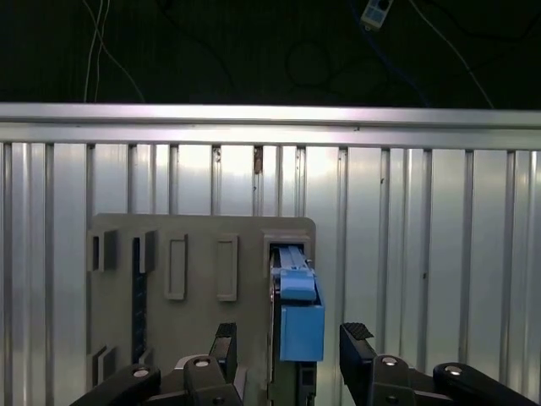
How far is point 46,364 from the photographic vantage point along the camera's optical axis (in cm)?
32.1

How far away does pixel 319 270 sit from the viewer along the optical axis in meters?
0.316

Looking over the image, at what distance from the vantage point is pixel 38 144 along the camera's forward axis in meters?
0.316

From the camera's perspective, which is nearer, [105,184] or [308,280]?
[308,280]

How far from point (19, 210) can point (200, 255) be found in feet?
0.592

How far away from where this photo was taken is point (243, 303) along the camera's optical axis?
1.008 feet

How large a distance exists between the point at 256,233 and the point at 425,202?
0.531 ft

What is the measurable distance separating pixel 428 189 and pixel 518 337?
16.4cm

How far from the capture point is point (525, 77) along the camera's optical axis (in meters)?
1.119

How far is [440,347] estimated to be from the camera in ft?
1.035

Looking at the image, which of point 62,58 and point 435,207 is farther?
point 62,58

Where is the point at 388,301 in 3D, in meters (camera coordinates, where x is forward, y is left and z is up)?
(0.316, -0.114, -0.090)

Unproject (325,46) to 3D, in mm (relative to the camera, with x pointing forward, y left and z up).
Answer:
(1111, -191, 532)

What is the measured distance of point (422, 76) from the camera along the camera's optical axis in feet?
3.662

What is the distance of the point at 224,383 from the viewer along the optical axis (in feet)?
0.316

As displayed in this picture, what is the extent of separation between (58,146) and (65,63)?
1.040 m

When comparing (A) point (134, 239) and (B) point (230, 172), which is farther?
(B) point (230, 172)

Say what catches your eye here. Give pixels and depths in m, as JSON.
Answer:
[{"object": "worktop", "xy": [423, 212], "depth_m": 0.315}, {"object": "disk", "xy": [300, 317], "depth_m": 0.157}, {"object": "tray", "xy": [195, 255], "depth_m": 0.307}]
